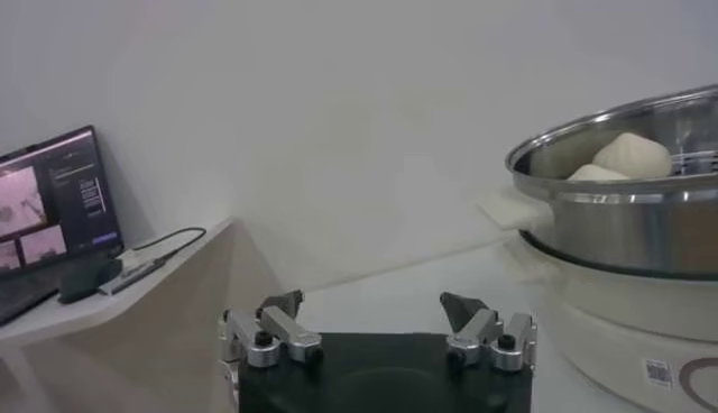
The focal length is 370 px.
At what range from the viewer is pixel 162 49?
677 millimetres

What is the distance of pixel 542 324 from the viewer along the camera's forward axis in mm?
462

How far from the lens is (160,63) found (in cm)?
68.3

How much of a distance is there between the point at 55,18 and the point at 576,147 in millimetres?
914

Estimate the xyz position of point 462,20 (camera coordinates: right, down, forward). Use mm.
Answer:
(168, -308, 605)

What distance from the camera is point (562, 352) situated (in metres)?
0.404

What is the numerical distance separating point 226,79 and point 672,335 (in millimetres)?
710

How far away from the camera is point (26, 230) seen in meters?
0.750

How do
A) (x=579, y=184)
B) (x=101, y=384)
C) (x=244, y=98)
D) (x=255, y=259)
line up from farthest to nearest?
(x=101, y=384)
(x=255, y=259)
(x=244, y=98)
(x=579, y=184)

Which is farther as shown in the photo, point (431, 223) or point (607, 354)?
point (431, 223)

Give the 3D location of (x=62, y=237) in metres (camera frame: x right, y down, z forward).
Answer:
(-0.602, 0.059, 0.736)

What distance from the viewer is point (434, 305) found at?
57.3 centimetres

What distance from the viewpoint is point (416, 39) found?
2.038 feet

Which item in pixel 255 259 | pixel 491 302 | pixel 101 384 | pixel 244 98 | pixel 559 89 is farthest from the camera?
pixel 101 384

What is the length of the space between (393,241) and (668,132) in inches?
17.36

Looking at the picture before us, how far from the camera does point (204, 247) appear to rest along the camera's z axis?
76.5 cm

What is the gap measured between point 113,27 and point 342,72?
0.438 metres

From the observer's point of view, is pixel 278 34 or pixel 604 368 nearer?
pixel 604 368

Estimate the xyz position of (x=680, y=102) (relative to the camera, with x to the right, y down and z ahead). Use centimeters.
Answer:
(36.0, -11.9, 41.1)

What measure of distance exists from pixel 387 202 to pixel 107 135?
573mm

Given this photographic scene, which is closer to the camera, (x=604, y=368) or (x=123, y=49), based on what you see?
(x=604, y=368)

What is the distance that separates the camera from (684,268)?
9.70 inches

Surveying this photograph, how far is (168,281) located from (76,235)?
19.5cm
